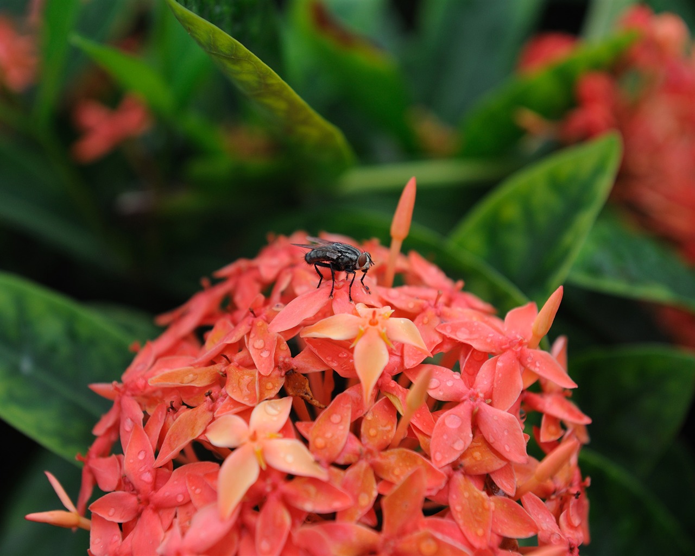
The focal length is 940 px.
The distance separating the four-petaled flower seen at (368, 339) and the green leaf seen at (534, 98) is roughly 11.0 centimetres.
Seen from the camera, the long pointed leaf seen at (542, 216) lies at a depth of 17.5 centimetres.
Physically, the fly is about 1.1 centimetres in length.
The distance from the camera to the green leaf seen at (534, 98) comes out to 21.0 centimetres.
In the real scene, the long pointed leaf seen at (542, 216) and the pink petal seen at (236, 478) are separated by 8.9 centimetres, point to point.
